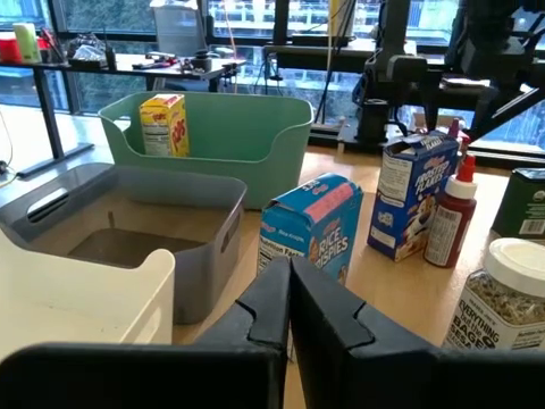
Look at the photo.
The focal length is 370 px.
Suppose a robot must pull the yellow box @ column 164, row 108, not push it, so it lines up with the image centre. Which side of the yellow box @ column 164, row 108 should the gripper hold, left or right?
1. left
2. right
2. right
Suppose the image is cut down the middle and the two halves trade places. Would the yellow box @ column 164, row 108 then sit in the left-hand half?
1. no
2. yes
1. no
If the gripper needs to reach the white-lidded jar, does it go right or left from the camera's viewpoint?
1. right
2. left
1. right
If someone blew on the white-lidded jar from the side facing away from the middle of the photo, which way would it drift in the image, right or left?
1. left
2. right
1. left
